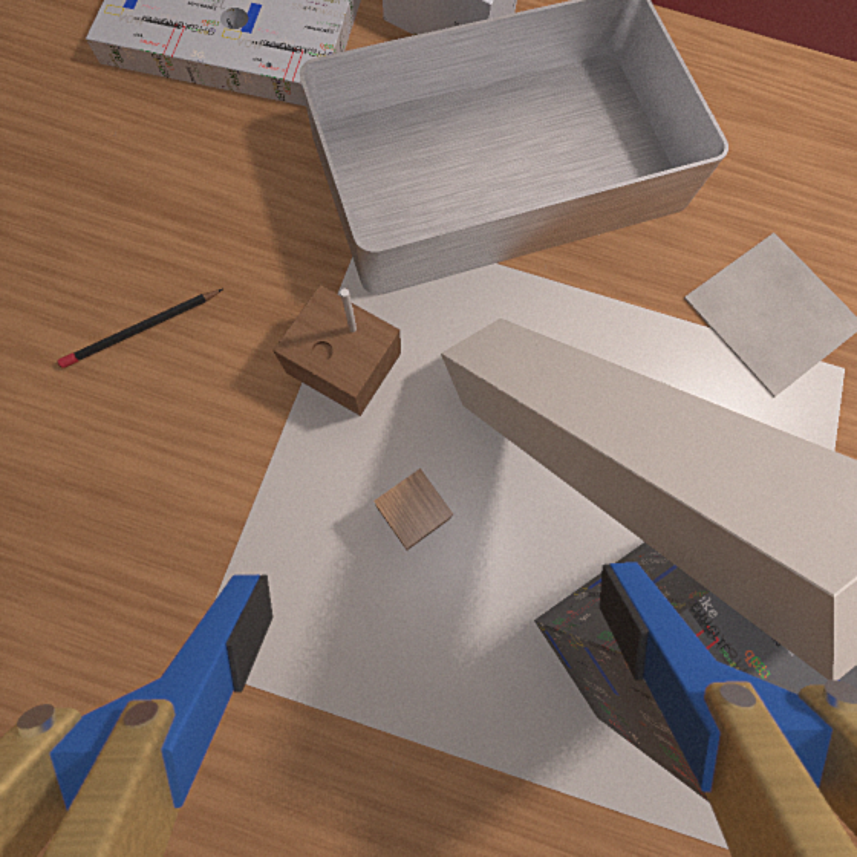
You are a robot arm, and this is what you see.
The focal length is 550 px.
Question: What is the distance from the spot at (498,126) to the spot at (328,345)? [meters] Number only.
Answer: 0.243

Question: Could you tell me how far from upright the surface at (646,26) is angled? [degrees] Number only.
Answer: 0

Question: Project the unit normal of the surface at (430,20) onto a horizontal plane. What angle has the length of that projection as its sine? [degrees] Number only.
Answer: 90

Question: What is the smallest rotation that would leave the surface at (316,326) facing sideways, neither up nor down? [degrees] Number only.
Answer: 90

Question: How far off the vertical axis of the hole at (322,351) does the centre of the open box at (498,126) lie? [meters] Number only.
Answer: 0.218

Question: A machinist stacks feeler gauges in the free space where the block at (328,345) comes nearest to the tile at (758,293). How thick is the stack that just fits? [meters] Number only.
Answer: 0.218

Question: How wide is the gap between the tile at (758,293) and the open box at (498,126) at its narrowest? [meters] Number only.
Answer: 0.057

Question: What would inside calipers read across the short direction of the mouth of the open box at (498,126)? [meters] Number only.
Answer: 0.155

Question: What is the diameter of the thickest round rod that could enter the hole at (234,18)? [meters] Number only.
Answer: 0.022

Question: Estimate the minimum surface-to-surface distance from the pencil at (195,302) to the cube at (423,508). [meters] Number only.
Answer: 0.193

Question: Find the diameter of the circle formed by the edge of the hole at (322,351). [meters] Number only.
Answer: 0.014

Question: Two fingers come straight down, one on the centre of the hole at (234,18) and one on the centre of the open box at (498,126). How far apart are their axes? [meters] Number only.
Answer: 0.242

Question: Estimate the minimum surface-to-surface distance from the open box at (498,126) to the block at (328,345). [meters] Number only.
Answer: 0.029

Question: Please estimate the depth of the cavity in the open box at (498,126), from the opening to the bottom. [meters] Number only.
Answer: 0.054

